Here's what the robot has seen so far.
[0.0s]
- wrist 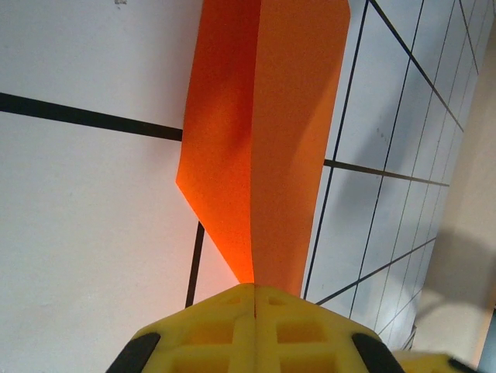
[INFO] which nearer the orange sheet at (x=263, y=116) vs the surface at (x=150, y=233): The surface at (x=150, y=233)
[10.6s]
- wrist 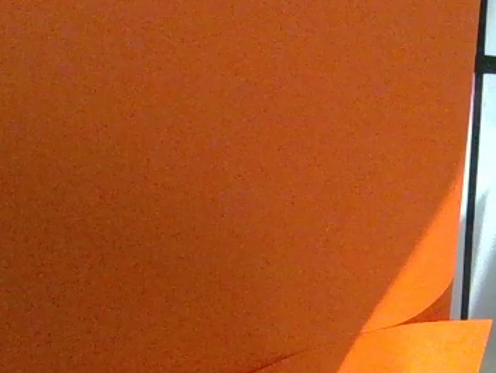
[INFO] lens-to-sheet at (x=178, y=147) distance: 7.3 cm
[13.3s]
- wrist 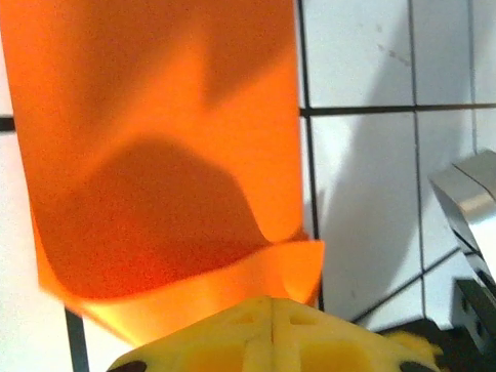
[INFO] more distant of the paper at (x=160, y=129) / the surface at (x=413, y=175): The surface at (x=413, y=175)
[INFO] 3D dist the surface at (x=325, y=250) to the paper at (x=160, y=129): 9.4 cm
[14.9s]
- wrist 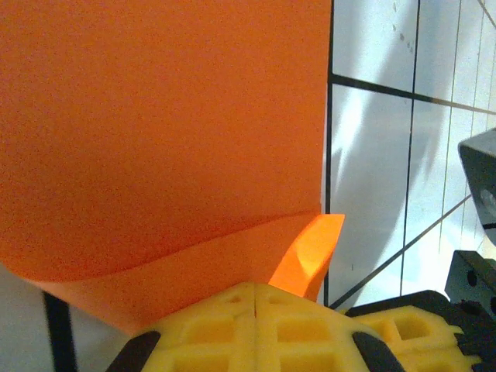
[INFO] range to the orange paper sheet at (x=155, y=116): 6.6 cm
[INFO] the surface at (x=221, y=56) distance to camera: 7.8 cm
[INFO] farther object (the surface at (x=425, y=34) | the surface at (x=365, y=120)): The surface at (x=425, y=34)
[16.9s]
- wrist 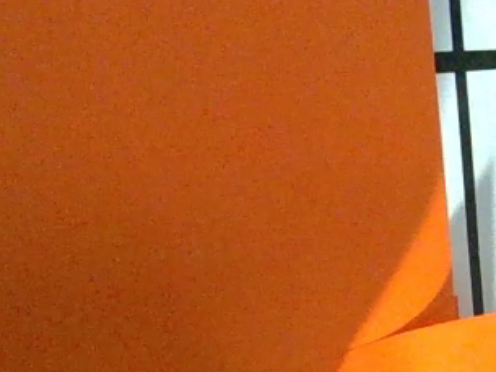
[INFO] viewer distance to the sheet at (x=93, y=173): 7.6 cm
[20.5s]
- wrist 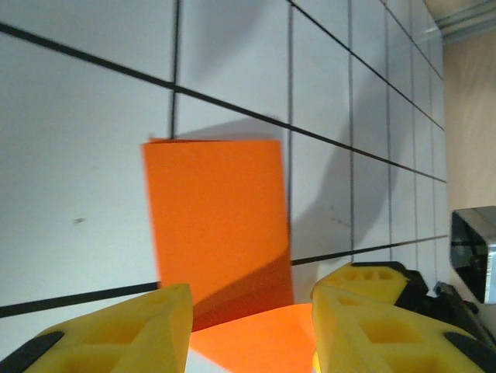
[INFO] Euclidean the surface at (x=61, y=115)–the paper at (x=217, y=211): 8.9 cm
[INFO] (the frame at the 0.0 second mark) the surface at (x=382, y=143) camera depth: 24.7 cm
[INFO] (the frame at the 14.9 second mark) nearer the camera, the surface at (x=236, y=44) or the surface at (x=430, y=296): The surface at (x=236, y=44)
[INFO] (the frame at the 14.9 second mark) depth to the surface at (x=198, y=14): 7.2 cm
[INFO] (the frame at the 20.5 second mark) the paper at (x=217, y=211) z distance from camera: 17.5 cm
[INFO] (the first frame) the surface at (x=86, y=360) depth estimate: 9.5 cm
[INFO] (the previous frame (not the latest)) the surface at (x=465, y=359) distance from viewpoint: 12.3 cm
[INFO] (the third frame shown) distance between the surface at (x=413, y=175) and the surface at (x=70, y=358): 19.7 cm
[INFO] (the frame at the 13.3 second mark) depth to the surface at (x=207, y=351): 7.3 cm
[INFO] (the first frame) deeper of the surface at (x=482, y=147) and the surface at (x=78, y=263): The surface at (x=482, y=147)
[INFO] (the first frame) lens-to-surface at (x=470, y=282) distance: 58.7 cm
